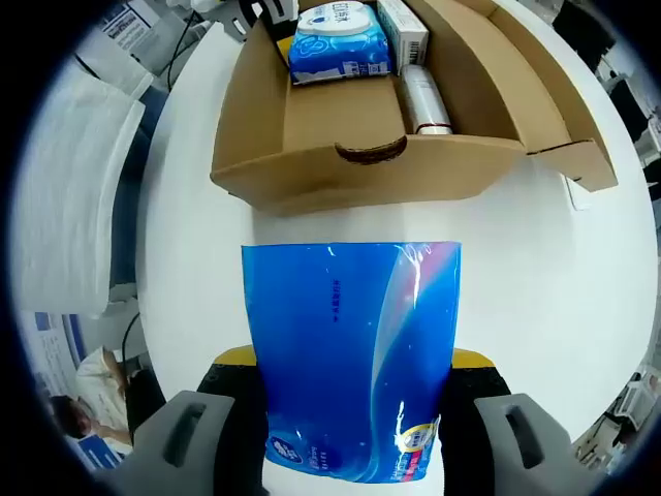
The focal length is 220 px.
- how much behind pixel column 231, row 123 is pixel column 512, row 343
[centimeters]
= 4.6
- how much behind pixel column 254, row 164 is pixel column 429, row 86
[centimeters]
= 5.3
- how much behind pixel column 406, row 336 is pixel column 496, row 337
[centimeters]
= 7.9
- Let me know the depth of pixel column 370, row 308. [centimeters]
= 6.9
